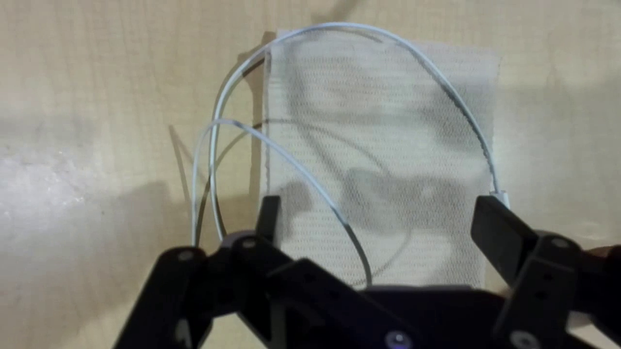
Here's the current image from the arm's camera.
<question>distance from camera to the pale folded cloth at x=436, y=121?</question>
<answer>27.7 centimetres</answer>
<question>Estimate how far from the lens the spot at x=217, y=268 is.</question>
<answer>11.1 centimetres</answer>
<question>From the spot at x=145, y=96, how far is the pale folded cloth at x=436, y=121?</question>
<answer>22.0 centimetres</answer>
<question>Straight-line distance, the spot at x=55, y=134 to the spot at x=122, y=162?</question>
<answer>4.9 centimetres</answer>
